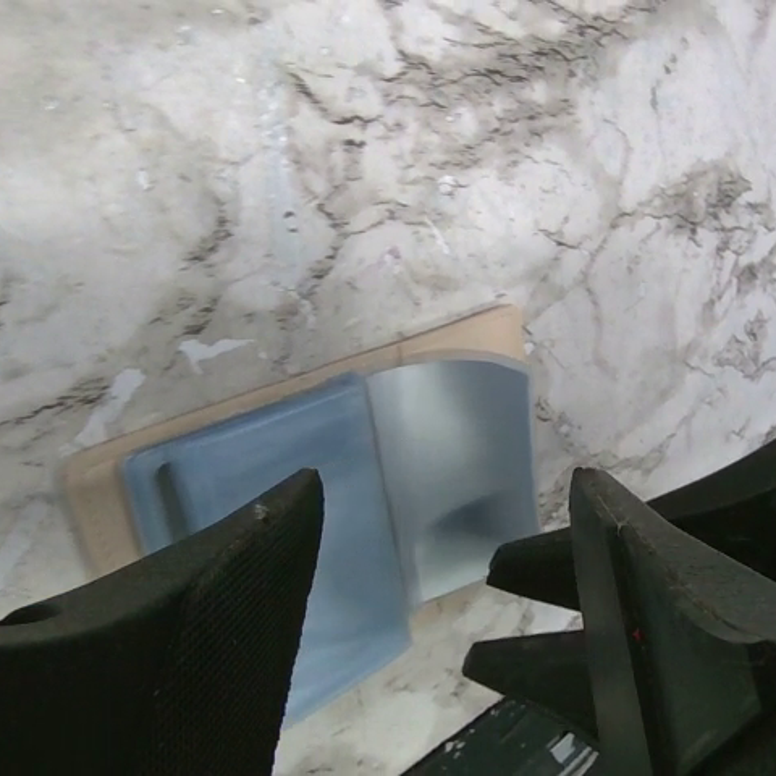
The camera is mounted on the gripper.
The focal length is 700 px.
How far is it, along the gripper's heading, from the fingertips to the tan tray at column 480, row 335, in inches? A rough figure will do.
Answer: Ignoring sideways offset, the tan tray at column 480, row 335 is ahead of the fingertips along the approach axis by 4in.
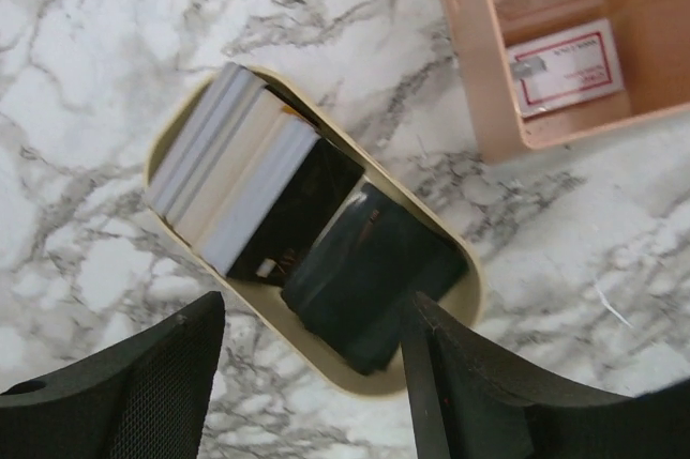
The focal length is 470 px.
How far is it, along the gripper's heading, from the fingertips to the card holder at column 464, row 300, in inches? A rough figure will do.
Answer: Ignoring sideways offset, the card holder at column 464, row 300 is ahead of the fingertips along the approach axis by 2in.
